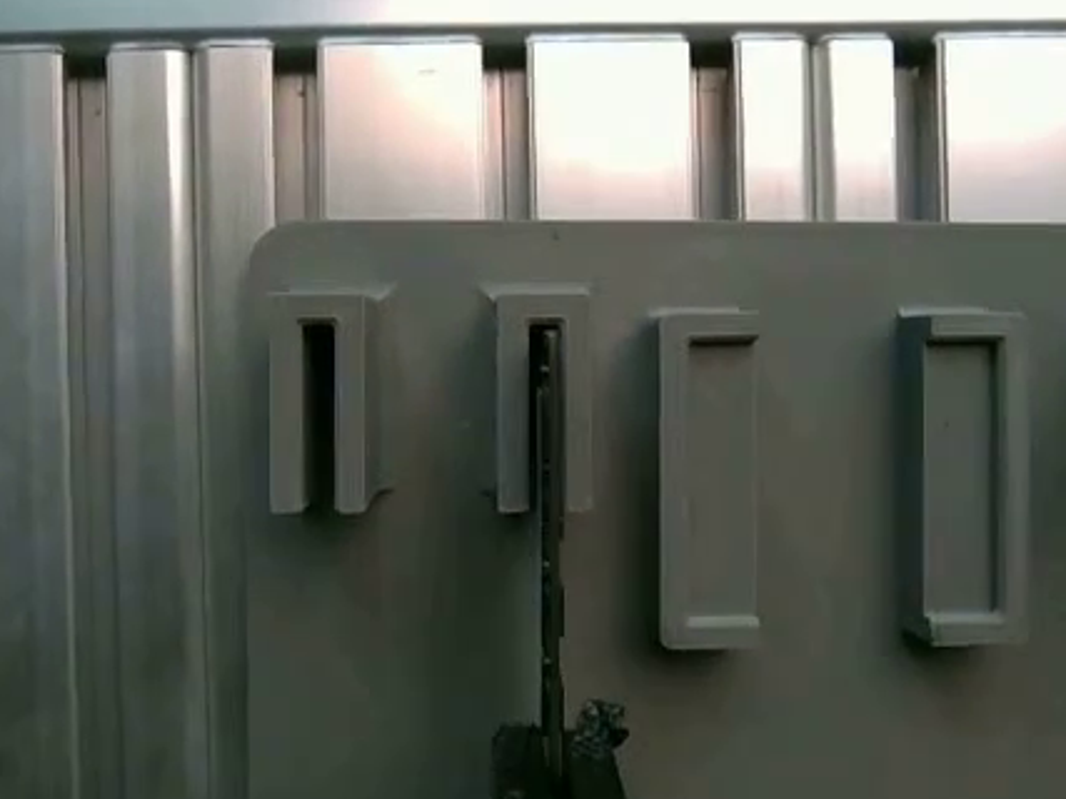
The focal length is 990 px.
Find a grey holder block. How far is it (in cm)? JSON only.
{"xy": [964, 355], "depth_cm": 17.4}
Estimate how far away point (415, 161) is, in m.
0.185
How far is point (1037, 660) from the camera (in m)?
0.183
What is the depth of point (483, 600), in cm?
18.0
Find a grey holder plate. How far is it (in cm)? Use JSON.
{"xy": [880, 610], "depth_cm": 18.2}
